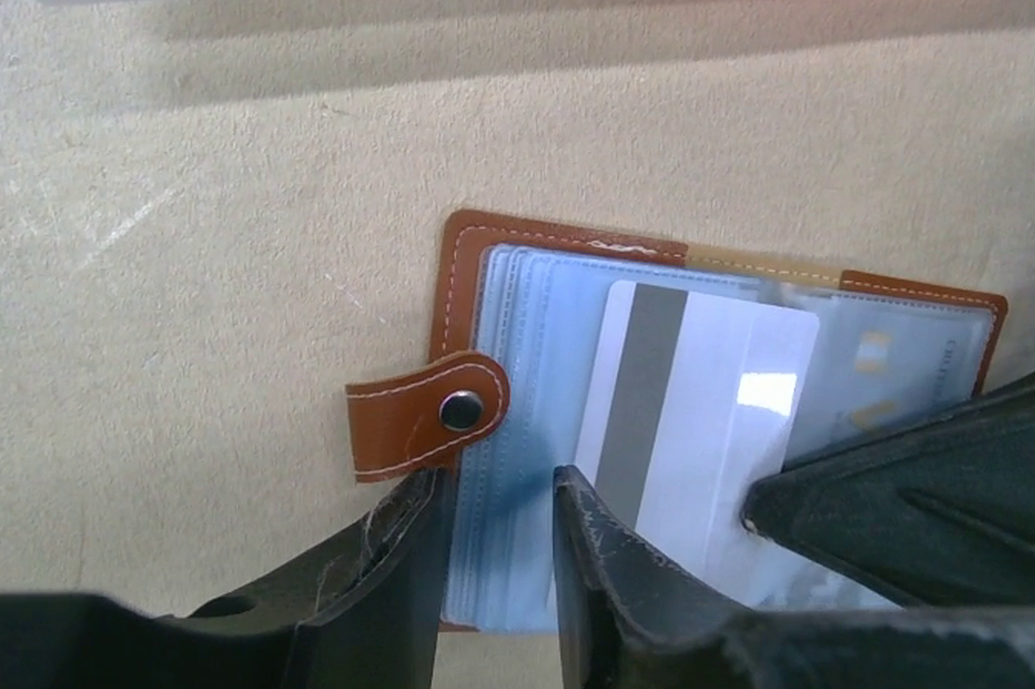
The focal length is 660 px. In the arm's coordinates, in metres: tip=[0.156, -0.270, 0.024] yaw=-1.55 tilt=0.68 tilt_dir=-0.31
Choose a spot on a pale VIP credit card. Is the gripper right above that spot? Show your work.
Pale VIP credit card: at (702, 355)
Where the gripper would land: (489, 465)
Offset right in the image ≈ 0.054 m
Offset up in the image ≈ 0.026 m
Image right, in the arm's axes = (cos(yaw), sin(yaw)) = (cos(-1.55), sin(-1.55)) = (0.021, -1.000)
Image up, in the arm's axes = (-sin(yaw), cos(yaw)) = (1.000, 0.021)
Move = offset right × image right + offset up × image up = 0.054 × (0.021, -1.000) + 0.026 × (1.000, 0.021) = (0.027, -0.053) m
Target = tip + move = (0.156, -0.270) + (0.027, -0.053) = (0.183, -0.323) m
Length of the move = √(0.027² + (-0.053)²) = 0.059 m
Lined up (within 0.02 m)? 0.059 ≥ 0.02, so no
